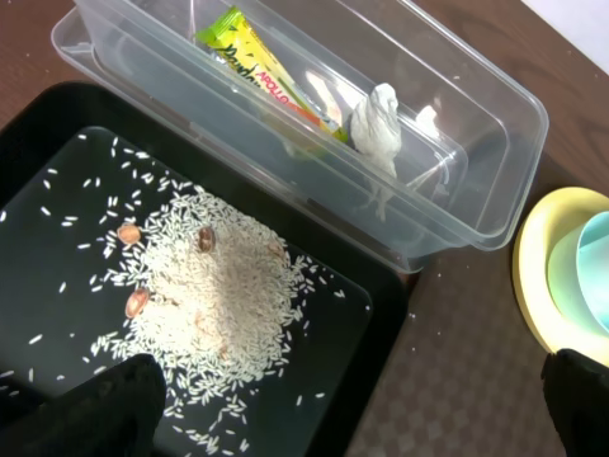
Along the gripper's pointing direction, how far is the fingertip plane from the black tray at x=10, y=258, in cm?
14.5
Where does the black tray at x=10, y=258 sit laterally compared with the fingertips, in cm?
left: 20.8
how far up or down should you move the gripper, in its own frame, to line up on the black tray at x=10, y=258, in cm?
down: 5.4
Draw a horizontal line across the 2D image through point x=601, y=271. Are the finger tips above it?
no
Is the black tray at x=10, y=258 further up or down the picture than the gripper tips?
up
